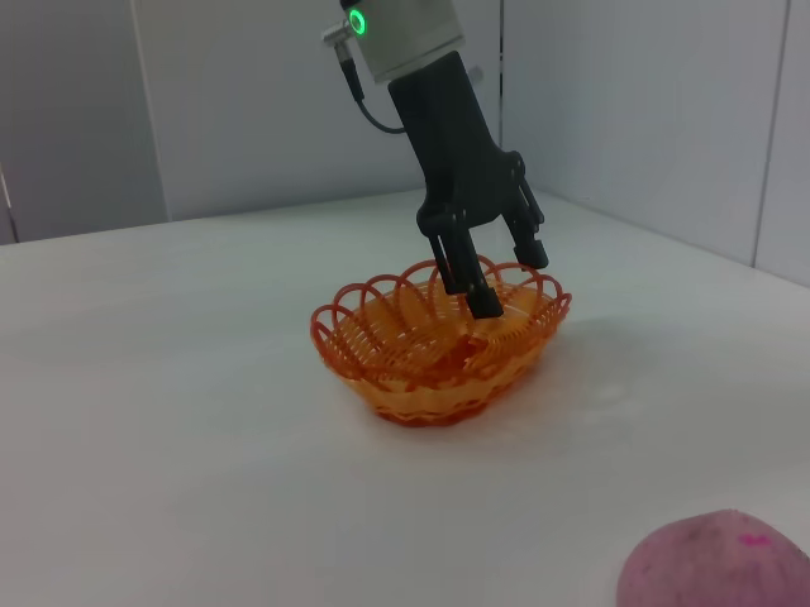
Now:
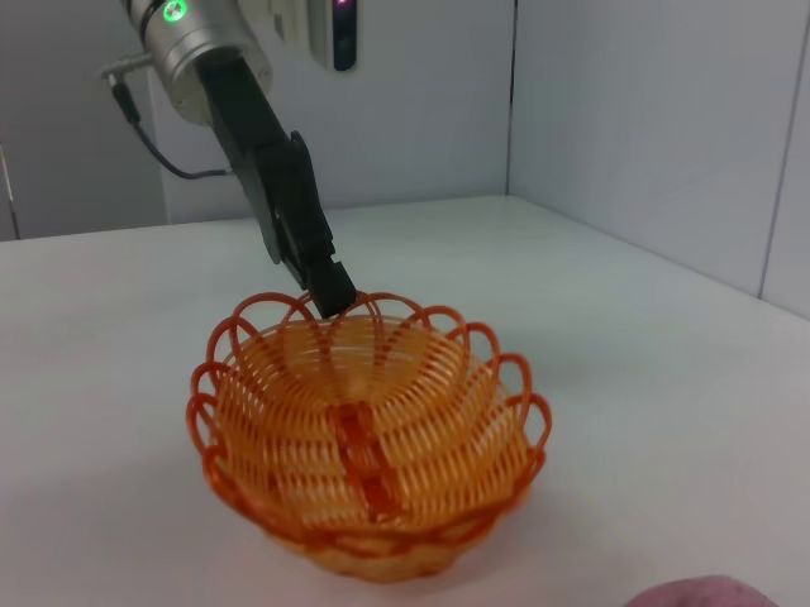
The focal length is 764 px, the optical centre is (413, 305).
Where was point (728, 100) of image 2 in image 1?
[714, 76]
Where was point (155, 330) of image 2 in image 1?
[166, 321]
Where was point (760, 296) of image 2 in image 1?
[752, 264]
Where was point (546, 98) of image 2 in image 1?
[535, 83]
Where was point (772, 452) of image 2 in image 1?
[771, 406]
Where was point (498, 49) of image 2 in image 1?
[485, 38]
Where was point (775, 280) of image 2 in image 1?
[766, 248]
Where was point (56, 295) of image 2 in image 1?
[66, 293]
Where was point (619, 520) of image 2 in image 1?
[629, 473]
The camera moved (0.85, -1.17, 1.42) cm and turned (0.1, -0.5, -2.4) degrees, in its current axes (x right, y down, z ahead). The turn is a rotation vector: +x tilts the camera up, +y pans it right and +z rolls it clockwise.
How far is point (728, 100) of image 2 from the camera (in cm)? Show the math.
Match in image 1: (714, 76)
Lens distortion: small
With the camera's turn undone = (714, 76) rotated by (-0.1, 0.5, 2.4) degrees = (731, 90)
Disparity in y = 90 − 100 = -10 px
Pixels from centre = 90 − 305 = -215 px
Depth = (focal length × move down − pixels from centre × move ahead) ÷ disparity = (764 × (-1.17) − (-215) × 1.42) ÷ (-10) = (-893.88 − (-305.3)) ÷ (-10) = -588.58 ÷ (-10) = 58.9 cm
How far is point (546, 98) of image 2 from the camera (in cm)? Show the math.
Match in image 1: (535, 83)
Lens distortion: small
With the camera's turn undone = (535, 83) rotated by (-0.1, 0.5, 2.4) degrees = (551, 90)
Disparity in y = 90 − 98 = -8 px, too small to triangulate
Depth ≈ 80.6 cm
